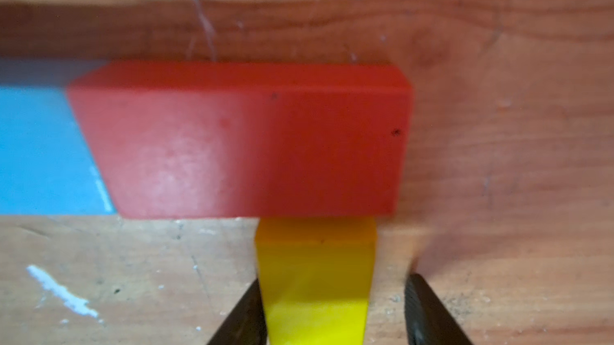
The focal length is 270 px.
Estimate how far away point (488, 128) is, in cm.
7.2
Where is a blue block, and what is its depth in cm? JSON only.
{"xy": [19, 151], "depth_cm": 5.2}
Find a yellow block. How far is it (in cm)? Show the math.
Position in the image: (316, 302)
Edges: (261, 295), (369, 294)
Apparent span = sqrt((369 - 261)^2 + (295 - 294)^2) = 108 px
Real span ≈ 2.9 cm
Depth = focal length * real span / apparent span = 270 * 2.9 / 108 = 7.2 cm
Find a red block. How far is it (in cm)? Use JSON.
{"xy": [252, 141], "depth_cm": 5.3}
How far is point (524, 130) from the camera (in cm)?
7.3
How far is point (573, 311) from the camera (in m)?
0.114
